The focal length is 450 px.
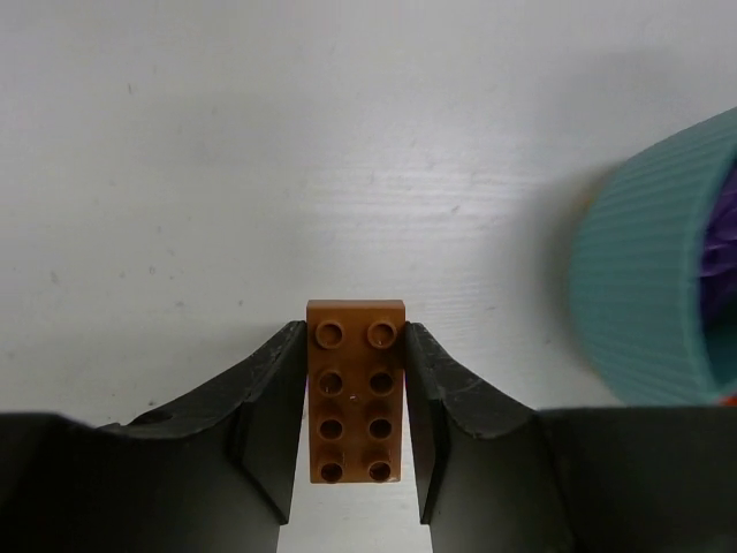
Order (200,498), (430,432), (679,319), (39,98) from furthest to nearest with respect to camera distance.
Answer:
1. (39,98)
2. (679,319)
3. (430,432)
4. (200,498)

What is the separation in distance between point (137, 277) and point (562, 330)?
211mm

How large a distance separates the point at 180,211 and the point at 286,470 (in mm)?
146

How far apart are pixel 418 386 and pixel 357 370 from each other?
42 millimetres

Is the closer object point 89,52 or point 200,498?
point 200,498

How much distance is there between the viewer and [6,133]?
0.663ft

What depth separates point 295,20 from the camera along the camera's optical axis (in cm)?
21.5

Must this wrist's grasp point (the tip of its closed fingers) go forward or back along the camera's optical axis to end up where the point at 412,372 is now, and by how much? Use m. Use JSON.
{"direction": "back", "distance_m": 0.033}

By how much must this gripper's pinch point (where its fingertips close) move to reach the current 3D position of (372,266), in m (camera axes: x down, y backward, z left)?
(-0.024, -0.072, -0.006)

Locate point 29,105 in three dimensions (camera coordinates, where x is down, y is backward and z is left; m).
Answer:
(-0.081, -0.203, 0.156)

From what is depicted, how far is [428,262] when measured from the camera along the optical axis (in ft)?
0.736

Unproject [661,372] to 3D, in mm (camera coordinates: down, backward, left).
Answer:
(31, -152, -99)

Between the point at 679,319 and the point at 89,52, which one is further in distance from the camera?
the point at 89,52

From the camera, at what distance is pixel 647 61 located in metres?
0.236

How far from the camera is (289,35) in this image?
0.706ft

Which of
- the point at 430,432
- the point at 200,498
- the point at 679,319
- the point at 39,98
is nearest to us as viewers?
the point at 200,498

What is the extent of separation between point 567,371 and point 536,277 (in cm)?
5.2

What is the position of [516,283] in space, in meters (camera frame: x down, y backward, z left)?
(0.001, -0.230, -0.074)

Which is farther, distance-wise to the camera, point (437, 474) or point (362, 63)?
point (362, 63)

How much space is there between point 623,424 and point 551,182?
0.721 ft

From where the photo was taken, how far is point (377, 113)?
220 mm

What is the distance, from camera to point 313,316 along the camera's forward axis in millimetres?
139

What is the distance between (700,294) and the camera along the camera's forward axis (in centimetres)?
16.6

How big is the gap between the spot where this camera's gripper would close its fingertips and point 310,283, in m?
0.074

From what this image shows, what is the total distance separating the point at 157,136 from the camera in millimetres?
209

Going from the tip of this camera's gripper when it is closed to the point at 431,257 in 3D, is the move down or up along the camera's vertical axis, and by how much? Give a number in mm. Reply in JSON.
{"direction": "up", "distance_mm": 29}

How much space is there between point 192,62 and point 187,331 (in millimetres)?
127
